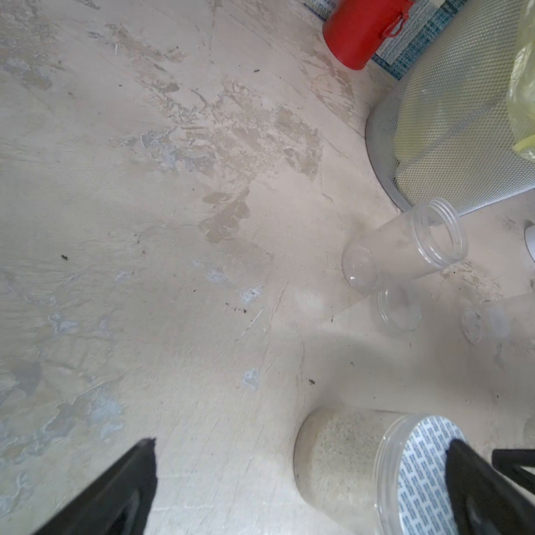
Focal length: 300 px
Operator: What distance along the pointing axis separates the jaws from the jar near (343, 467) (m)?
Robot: 0.065 m
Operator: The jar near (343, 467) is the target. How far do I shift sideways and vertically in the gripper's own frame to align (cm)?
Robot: 2.7 cm to the right, 13.1 cm down
